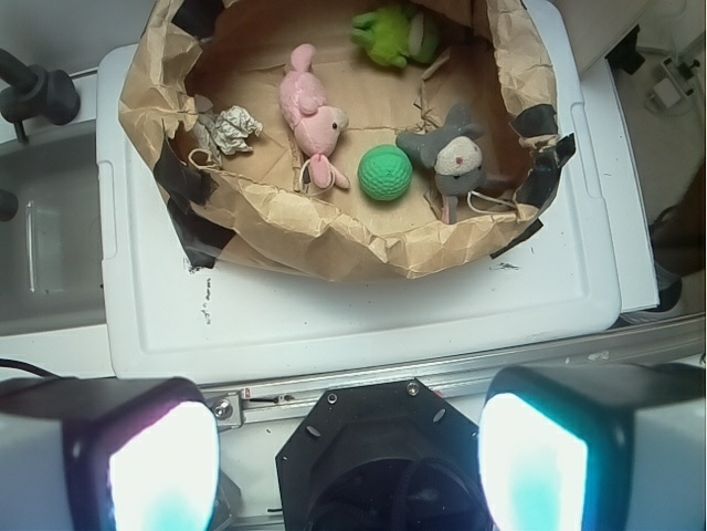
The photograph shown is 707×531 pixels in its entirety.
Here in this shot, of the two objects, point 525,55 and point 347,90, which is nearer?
point 525,55

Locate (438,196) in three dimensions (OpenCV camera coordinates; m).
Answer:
(0.078, -0.057, 0.279)

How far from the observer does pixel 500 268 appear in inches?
11.49

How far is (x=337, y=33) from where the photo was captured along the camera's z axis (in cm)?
29.0

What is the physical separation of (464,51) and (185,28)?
0.675 ft

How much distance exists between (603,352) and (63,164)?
50.9 cm

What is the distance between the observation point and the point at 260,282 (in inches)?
11.51

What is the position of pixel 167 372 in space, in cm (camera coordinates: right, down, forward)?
(-13.6, 8.2, 28.9)

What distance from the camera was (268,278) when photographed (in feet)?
0.959

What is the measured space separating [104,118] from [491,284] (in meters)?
0.358

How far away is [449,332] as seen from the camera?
288 mm

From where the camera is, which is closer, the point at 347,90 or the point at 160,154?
the point at 160,154

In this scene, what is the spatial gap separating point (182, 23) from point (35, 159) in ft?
0.765

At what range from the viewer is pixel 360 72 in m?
0.297

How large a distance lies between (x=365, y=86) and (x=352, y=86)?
0.033 ft

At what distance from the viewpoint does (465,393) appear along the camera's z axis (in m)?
0.285

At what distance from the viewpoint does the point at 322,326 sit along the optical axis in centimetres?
28.9

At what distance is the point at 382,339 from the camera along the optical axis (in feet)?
0.946

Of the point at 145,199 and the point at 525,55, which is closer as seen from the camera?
the point at 525,55

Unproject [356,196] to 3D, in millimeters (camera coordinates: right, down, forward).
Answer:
(16, -59, 288)

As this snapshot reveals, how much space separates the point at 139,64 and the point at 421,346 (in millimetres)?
270
